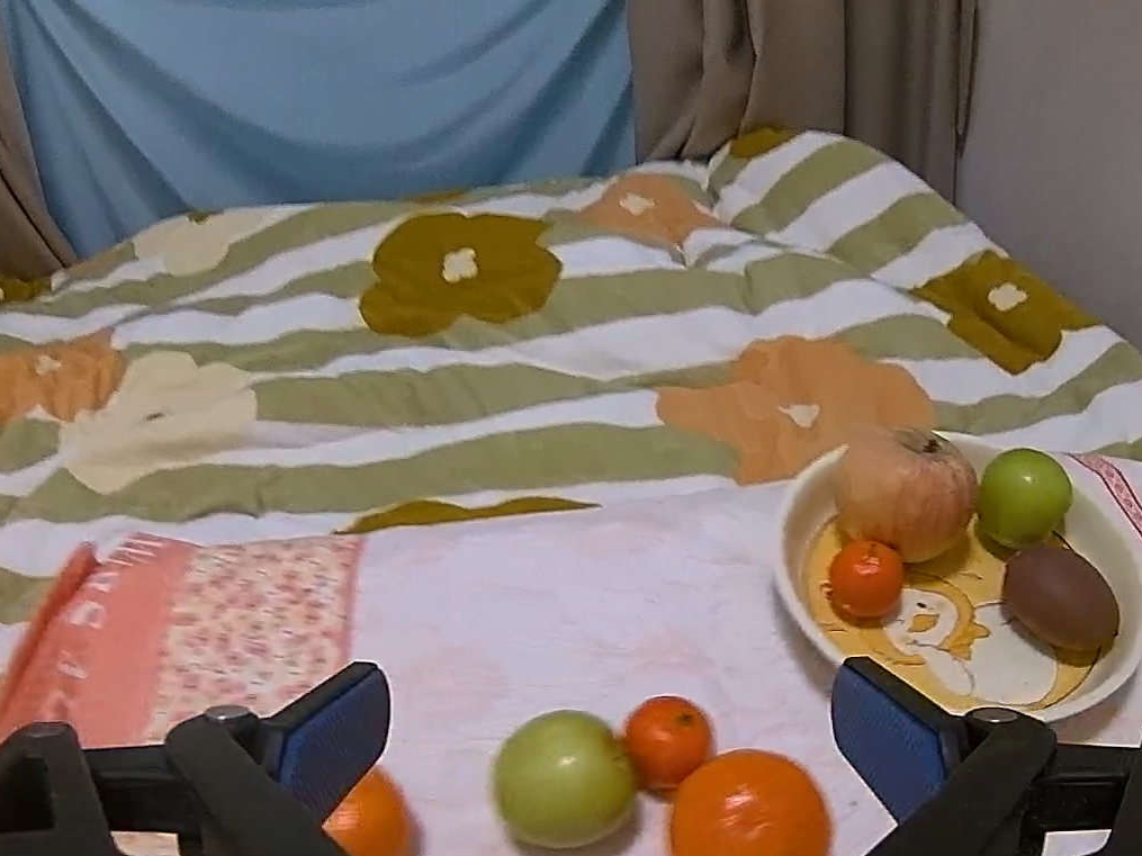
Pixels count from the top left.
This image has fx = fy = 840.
the green apple at (566, 782) grip opening (cm):
5.3
greater camera distance (the green apple at (566, 782), the striped flowered quilt at (654, 330)):
striped flowered quilt
